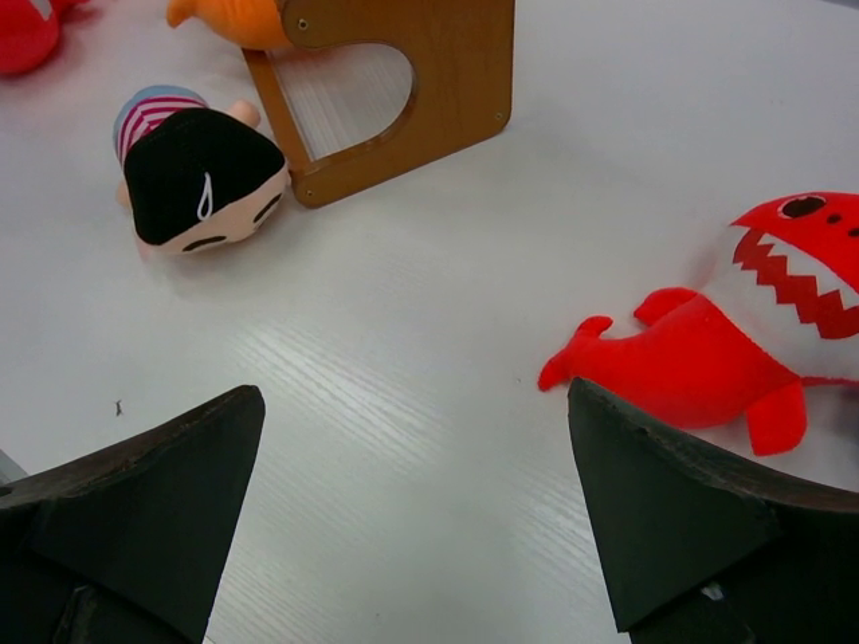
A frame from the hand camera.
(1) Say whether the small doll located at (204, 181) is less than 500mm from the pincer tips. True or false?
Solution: true
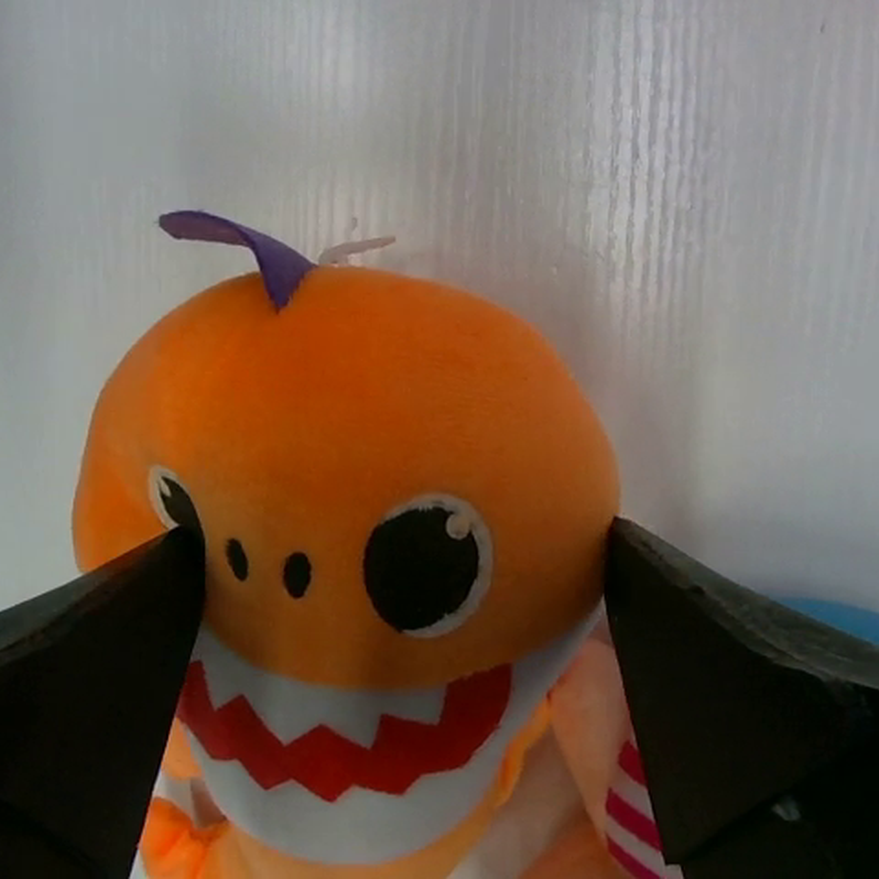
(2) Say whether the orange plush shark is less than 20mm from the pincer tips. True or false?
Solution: false
